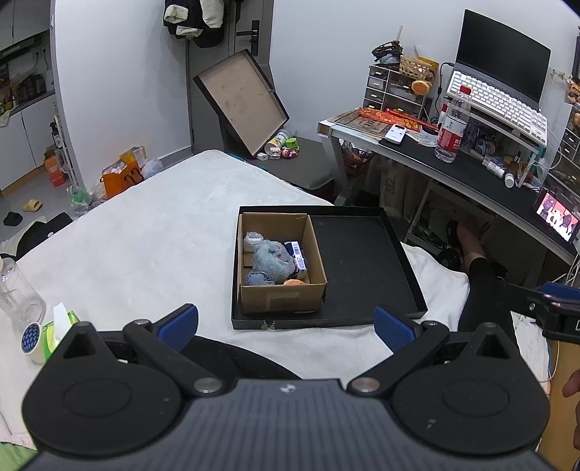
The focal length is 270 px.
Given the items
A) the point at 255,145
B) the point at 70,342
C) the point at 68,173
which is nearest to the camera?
the point at 70,342

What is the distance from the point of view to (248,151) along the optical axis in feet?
3.285

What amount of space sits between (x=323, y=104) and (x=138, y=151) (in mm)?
1184

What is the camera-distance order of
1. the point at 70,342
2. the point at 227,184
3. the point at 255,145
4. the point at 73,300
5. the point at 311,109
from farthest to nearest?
the point at 311,109, the point at 255,145, the point at 227,184, the point at 73,300, the point at 70,342

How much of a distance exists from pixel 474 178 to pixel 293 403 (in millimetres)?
733

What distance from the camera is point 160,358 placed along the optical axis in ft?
0.220

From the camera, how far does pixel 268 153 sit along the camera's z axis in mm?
1058

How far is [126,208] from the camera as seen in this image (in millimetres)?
714

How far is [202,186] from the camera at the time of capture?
0.811 m

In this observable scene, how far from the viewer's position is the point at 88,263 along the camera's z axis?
0.547 m

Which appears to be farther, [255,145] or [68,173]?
[68,173]

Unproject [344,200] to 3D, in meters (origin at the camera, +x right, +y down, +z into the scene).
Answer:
(0.239, -0.178, 1.097)

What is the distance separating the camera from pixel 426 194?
2.873 feet

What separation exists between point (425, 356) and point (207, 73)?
106.5cm

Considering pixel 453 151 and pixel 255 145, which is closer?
pixel 453 151

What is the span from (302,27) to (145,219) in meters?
1.071

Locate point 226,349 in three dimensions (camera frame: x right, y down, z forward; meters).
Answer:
(-0.097, 0.167, 0.392)

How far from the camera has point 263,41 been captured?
3.572ft

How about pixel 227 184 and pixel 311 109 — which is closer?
pixel 227 184

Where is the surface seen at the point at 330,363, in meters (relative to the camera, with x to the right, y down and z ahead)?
(0.075, 0.212, 0.435)

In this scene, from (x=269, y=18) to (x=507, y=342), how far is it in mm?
1487

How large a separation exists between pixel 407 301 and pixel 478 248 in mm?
350

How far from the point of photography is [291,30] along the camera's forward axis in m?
0.976
